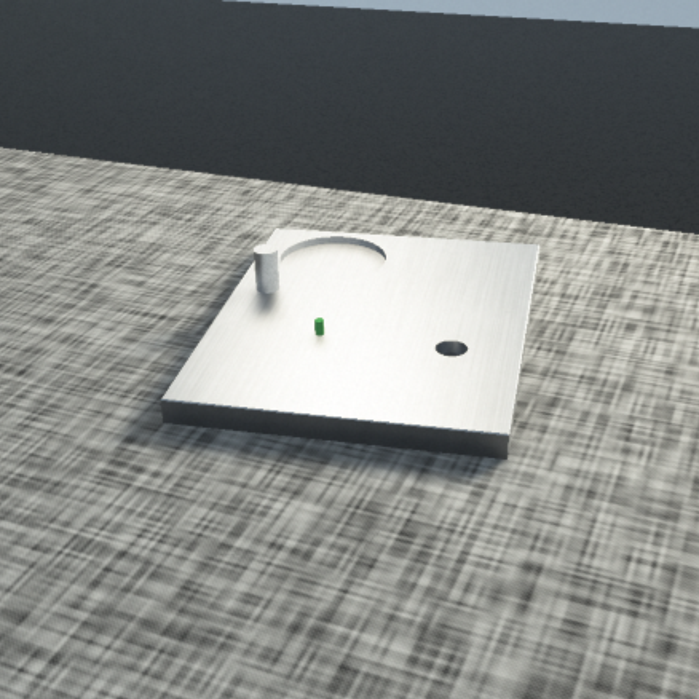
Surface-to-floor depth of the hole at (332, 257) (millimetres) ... 4 millimetres
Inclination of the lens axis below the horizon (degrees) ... 29°
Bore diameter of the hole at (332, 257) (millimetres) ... 52 millimetres
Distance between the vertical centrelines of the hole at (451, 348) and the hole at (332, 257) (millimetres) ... 105 millimetres
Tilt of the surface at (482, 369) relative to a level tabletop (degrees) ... 0°
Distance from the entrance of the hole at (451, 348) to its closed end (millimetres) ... 6 millimetres
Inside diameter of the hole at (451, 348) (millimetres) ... 14 millimetres
